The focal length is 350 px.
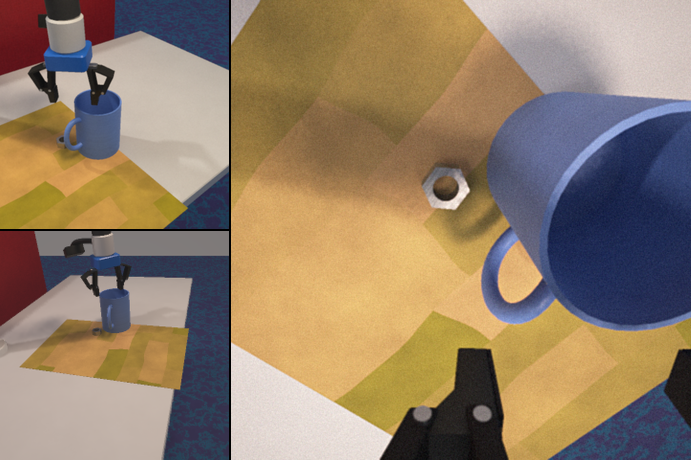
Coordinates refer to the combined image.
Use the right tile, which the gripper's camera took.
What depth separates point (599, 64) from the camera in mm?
211

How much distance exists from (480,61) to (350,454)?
1.132ft

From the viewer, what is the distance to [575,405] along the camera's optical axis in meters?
0.320

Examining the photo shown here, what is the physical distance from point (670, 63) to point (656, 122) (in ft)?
0.228

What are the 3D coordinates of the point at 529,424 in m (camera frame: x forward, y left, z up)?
(0.325, -0.062, -0.178)

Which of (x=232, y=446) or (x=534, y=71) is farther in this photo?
(x=232, y=446)

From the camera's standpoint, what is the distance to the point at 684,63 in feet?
0.710

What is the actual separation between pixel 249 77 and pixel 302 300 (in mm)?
150

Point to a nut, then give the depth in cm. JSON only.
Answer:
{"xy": [445, 198], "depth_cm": 22.3}

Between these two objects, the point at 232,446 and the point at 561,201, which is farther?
the point at 232,446

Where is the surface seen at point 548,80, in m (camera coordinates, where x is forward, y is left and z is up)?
(0.211, -0.051, 0.088)

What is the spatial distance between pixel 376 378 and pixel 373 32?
0.251 meters

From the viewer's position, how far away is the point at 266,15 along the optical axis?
18.1 cm

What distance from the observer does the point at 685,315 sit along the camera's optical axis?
14.8 centimetres

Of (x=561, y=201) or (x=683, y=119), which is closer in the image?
(x=683, y=119)

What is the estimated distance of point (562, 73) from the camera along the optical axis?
8.29 inches

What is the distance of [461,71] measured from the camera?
203 mm

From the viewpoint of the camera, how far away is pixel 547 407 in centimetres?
31.8

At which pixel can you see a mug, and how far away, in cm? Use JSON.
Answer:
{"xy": [620, 208], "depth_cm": 22.2}
